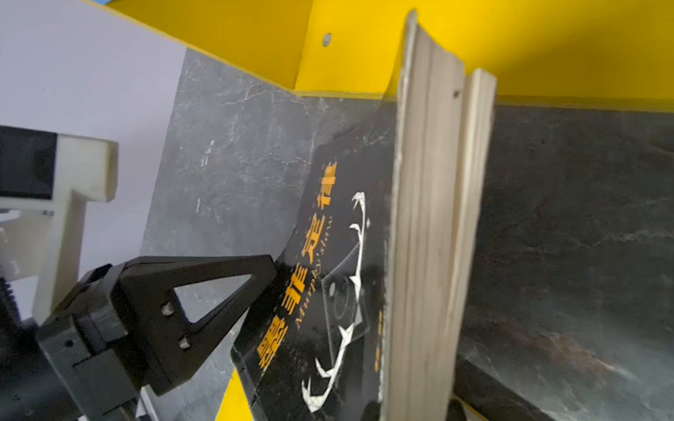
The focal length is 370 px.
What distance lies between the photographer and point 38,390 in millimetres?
205

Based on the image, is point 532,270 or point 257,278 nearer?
point 532,270

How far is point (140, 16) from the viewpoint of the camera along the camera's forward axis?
250 mm

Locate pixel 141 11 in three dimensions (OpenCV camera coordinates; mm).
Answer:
(-113, -112, 249)

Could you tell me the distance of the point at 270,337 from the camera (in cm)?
21.3

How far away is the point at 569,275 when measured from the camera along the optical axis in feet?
0.461

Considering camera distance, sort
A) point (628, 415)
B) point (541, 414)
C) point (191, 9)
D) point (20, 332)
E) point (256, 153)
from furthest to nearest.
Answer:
point (256, 153) → point (191, 9) → point (20, 332) → point (541, 414) → point (628, 415)

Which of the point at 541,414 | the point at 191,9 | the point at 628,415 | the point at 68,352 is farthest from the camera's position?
the point at 191,9

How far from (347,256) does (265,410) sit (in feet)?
0.247

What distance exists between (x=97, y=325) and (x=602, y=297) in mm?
221

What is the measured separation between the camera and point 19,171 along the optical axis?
0.201 metres

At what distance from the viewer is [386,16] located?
9.17 inches

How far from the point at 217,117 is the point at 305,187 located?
21.8cm

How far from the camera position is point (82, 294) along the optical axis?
22.1 cm

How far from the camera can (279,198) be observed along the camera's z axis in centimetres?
33.0

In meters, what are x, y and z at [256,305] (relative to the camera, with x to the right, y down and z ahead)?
(-0.051, 0.060, 0.262)

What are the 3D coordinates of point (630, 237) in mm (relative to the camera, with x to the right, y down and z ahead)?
(115, 10, 125)

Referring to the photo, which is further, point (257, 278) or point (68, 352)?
point (257, 278)

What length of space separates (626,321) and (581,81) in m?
0.093

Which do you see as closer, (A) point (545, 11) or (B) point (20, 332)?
(A) point (545, 11)

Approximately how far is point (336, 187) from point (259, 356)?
0.323 feet

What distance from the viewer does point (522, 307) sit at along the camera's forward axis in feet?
0.509

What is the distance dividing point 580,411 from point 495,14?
17.4cm
